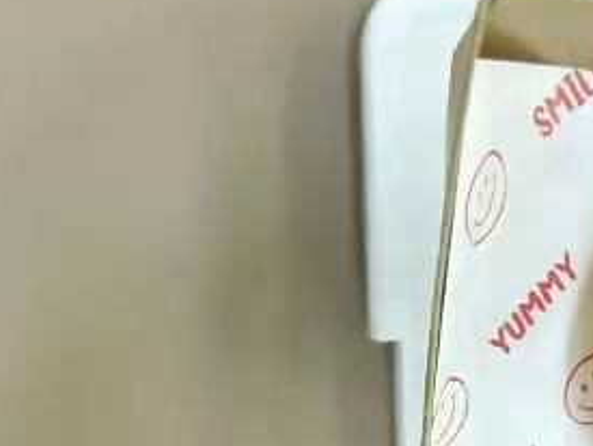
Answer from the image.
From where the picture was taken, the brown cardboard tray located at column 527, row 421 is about 6 inches away.
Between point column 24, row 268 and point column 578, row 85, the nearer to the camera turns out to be point column 578, row 85.
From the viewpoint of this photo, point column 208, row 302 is 15 inches away.
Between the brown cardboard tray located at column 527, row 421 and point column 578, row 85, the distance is 3 inches.
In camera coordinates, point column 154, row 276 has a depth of 14 inches.
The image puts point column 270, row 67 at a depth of 15 inches.
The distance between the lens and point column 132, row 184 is 14 inches.
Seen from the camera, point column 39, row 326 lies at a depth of 14 inches.
